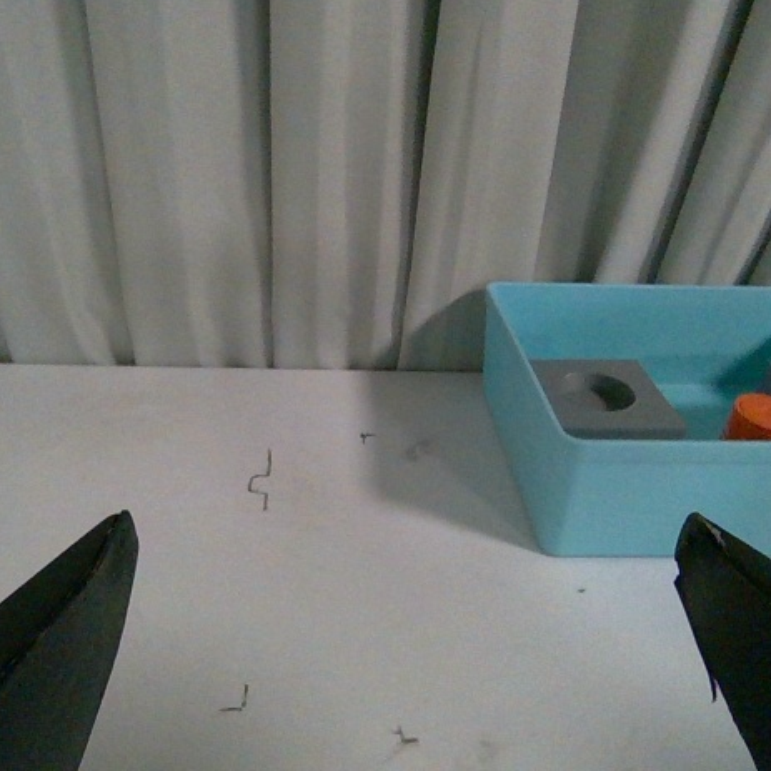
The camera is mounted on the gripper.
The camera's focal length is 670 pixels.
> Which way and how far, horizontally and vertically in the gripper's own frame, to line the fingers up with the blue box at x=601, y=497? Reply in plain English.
Move the gripper 0.159 meters to the right and 0.199 meters down.
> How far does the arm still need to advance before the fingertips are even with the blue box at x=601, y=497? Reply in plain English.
About 0.243 meters.
